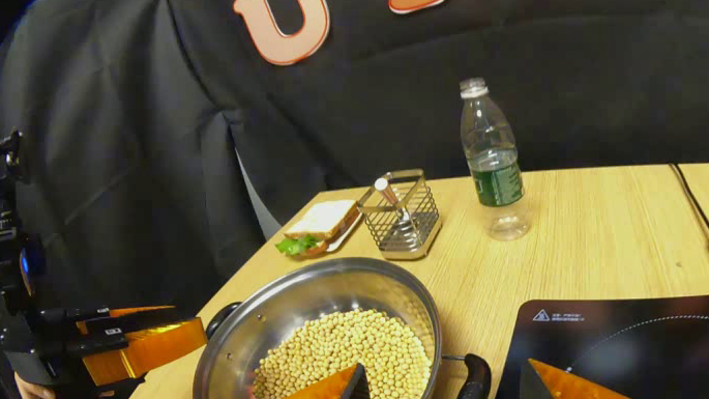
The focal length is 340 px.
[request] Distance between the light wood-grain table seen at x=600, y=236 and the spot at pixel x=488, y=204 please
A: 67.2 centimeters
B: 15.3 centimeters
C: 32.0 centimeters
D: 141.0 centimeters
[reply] B
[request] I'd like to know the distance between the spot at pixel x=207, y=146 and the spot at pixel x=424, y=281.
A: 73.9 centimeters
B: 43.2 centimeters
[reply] A
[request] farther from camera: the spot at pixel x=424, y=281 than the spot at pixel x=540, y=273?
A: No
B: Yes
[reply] B
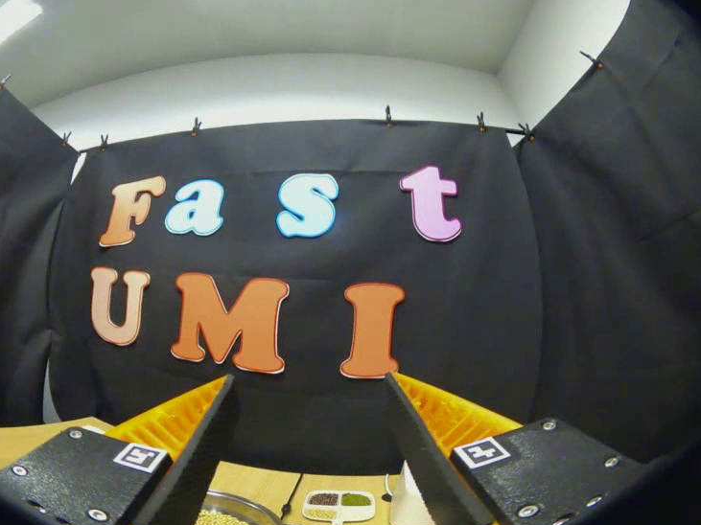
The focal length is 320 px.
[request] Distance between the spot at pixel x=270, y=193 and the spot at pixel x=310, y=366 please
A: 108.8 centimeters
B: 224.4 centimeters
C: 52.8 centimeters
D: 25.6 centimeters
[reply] C
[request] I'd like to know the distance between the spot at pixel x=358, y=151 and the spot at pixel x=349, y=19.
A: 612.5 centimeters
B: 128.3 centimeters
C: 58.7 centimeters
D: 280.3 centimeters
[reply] B
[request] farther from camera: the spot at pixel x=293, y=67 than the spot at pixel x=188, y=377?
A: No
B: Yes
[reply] B
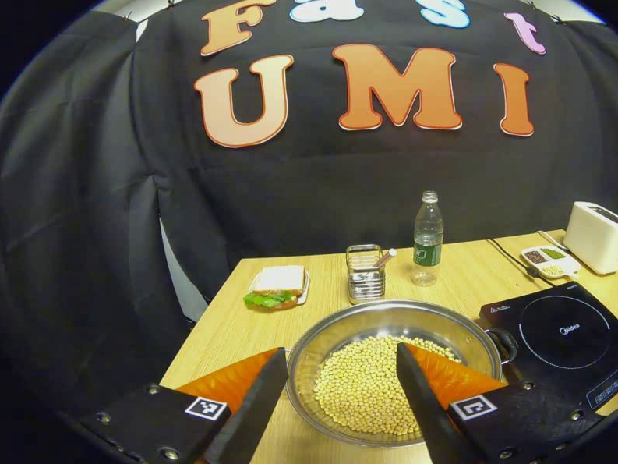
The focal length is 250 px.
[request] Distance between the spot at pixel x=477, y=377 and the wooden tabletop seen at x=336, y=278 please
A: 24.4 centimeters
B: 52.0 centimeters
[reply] B
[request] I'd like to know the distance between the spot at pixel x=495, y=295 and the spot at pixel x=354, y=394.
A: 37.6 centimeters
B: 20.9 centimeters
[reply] A
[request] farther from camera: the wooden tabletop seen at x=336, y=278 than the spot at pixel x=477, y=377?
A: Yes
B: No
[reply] A
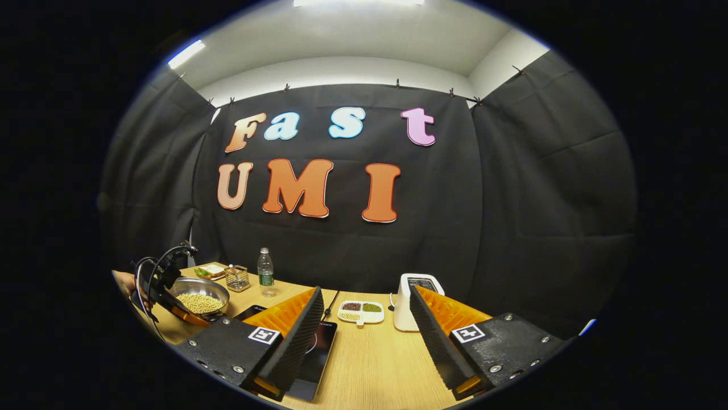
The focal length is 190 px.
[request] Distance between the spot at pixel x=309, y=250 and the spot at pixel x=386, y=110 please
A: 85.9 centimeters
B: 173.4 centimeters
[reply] A
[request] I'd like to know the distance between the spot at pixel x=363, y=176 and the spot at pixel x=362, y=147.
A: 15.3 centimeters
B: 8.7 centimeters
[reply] A
